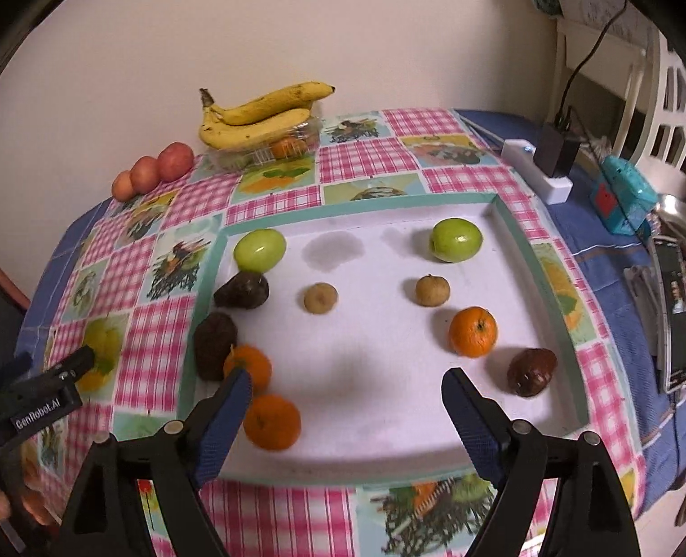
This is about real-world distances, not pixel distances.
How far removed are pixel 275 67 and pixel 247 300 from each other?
0.441 meters

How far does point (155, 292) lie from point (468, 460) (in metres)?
0.357

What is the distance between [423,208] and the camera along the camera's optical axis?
0.263 m

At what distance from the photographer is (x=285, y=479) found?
5.82 inches

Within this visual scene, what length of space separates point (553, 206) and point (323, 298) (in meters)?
0.308

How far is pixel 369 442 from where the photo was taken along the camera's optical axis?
0.162 m

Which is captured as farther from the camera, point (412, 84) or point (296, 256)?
point (412, 84)

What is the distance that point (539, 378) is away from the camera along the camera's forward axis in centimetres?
14.0

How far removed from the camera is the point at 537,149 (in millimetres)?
262

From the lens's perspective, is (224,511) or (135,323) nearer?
(224,511)

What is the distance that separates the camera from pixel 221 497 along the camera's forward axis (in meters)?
0.144

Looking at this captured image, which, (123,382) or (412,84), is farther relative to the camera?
(412,84)

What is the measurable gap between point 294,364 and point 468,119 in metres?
0.511

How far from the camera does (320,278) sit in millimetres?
246

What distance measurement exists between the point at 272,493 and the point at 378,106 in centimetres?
59.0

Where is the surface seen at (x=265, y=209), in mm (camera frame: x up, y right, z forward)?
(84, -93, 316)

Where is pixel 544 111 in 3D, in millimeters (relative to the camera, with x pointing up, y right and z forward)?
(401, 464, 424)

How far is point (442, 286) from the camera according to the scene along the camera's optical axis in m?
0.199

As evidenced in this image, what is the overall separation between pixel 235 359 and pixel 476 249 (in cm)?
21.1

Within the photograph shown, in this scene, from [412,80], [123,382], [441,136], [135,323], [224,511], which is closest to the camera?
[224,511]

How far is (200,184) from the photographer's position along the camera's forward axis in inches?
15.86

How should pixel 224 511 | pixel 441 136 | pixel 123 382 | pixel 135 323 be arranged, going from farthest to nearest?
pixel 441 136 → pixel 135 323 → pixel 123 382 → pixel 224 511

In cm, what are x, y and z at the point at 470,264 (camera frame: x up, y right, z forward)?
(1.4, 11.6, 23.3)
